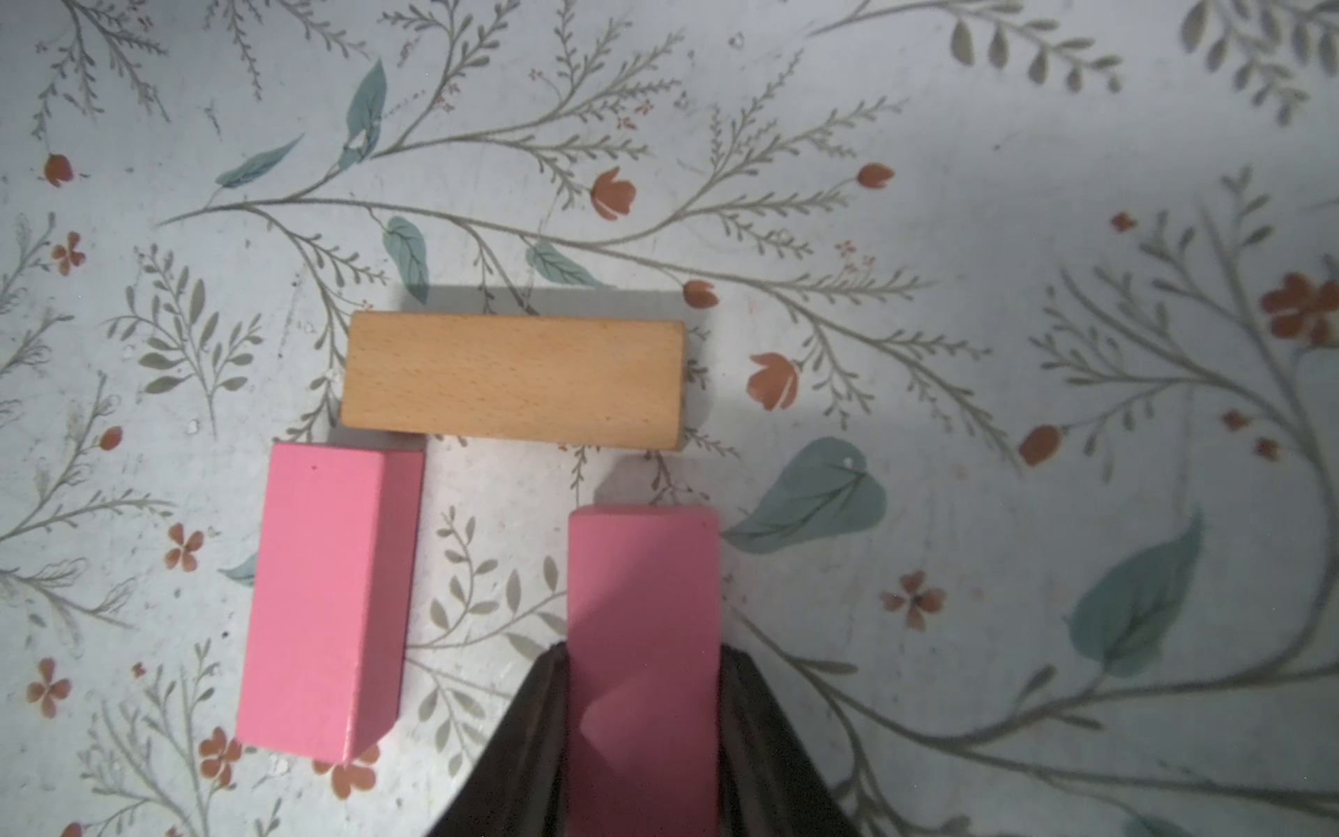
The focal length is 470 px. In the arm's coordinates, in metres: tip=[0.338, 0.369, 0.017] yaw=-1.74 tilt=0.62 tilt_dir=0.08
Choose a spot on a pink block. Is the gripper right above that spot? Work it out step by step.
Pink block: at (646, 580)
Spot straight below the gripper: (652, 678)
Error right in the picture ~ 0.001 m
Error up in the picture ~ 0.022 m
Picture right, in the arm's axes = (cos(yaw), sin(yaw)) = (cos(-1.74), sin(-1.74)) = (-0.168, -0.986)
Picture up, in the arm's axes = (-sin(yaw), cos(yaw)) = (0.986, -0.168)
Move = error right * picture right + error up * picture up = 0.001 * (-0.168, -0.986) + 0.022 * (0.986, -0.168) = (0.022, -0.005) m
New position = tip + move = (0.338, 0.369) + (0.022, -0.005) = (0.360, 0.364) m
Length of the move = sqrt(0.022**2 + (-0.005)**2) = 0.023 m
Lined up (within 0.02 m)? 0.023 >= 0.02, so no
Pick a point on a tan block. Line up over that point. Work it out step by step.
Tan block: at (514, 381)
Spot straight below the gripper: (652, 678)
Error right in the picture ~ -0.028 m
Error up in the picture ~ 0.056 m
Picture right, in the arm's axes = (cos(yaw), sin(yaw)) = (cos(-1.74), sin(-1.74)) = (-0.168, -0.986)
Picture up, in the arm's axes = (-sin(yaw), cos(yaw)) = (0.986, -0.168)
Move = error right * picture right + error up * picture up = -0.028 * (-0.168, -0.986) + 0.056 * (0.986, -0.168) = (0.060, 0.018) m
New position = tip + move = (0.338, 0.369) + (0.060, 0.018) = (0.398, 0.387) m
Length of the move = sqrt(0.060**2 + 0.018**2) = 0.063 m
Lined up to begin with (within 0.02 m)? 0.063 >= 0.02, so no
